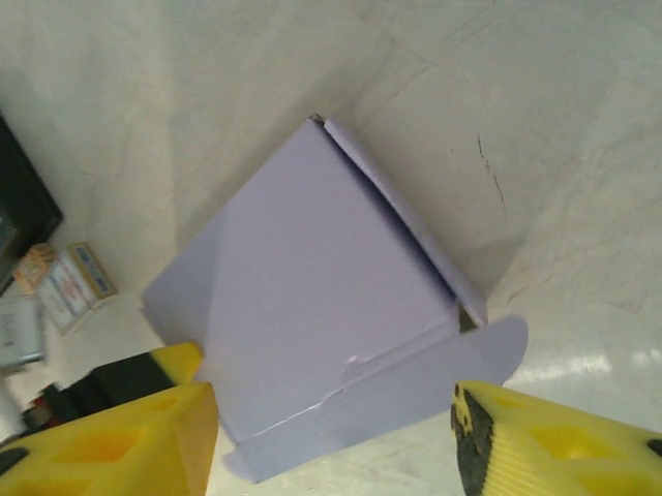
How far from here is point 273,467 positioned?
0.280 metres

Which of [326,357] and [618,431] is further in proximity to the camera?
[326,357]

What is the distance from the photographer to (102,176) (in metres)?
0.340

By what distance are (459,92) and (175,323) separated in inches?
9.51

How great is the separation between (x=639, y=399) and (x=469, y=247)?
0.114 m

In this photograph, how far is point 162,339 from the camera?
306mm

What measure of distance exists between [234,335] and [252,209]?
0.290ft

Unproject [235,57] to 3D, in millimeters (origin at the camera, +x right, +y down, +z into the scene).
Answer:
(-58, -122, 257)

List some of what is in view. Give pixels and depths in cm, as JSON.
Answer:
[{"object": "paper box", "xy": [311, 290], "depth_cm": 23.6}, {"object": "small card pack", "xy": [78, 284], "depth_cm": 36.3}]

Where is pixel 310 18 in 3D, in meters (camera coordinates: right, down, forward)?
(-0.009, -0.131, 0.229)

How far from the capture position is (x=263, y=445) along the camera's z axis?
281 mm

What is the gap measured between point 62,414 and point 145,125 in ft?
0.666

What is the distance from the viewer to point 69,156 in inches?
13.87

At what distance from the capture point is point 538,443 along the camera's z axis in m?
0.064

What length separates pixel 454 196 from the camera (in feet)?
0.721

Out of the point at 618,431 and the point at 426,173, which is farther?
the point at 426,173

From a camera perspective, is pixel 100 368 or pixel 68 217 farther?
pixel 68 217

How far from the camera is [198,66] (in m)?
0.271
